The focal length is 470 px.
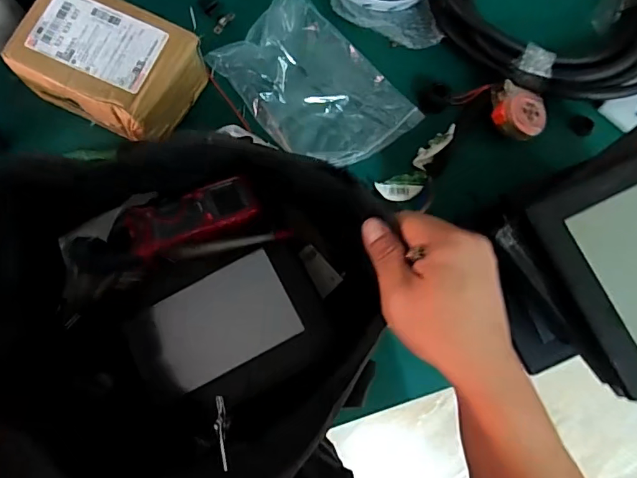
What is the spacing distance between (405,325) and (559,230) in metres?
0.18

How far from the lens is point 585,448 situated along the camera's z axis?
1382mm

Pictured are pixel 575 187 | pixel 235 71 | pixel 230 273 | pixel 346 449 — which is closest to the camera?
pixel 575 187

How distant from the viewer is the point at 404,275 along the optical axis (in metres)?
0.30

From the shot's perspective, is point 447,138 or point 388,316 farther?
point 447,138

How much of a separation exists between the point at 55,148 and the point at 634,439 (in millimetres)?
1598

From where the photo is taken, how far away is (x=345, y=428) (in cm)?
127.9

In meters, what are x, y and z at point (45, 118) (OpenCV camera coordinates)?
(-0.362, -0.159, 0.574)

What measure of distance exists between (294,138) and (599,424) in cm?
129.1

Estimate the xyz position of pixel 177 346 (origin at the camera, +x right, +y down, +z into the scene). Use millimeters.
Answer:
(-221, 167, 718)

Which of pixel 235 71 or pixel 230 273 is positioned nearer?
pixel 235 71

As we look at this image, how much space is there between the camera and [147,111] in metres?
0.45

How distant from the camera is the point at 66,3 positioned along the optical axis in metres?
0.44

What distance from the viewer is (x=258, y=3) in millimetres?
581

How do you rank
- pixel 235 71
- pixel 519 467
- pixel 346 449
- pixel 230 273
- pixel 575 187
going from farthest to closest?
1. pixel 346 449
2. pixel 230 273
3. pixel 235 71
4. pixel 575 187
5. pixel 519 467

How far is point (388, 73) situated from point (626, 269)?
0.34 metres

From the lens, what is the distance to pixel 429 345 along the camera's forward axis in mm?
301

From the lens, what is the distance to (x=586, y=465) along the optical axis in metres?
1.40

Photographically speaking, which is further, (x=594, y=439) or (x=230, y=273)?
(x=594, y=439)

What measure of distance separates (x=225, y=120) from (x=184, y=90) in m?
0.07

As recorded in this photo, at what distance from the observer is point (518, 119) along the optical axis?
0.55 metres

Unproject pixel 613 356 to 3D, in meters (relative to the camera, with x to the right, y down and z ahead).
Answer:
(0.228, 0.090, 0.397)

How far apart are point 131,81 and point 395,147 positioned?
1.011 feet
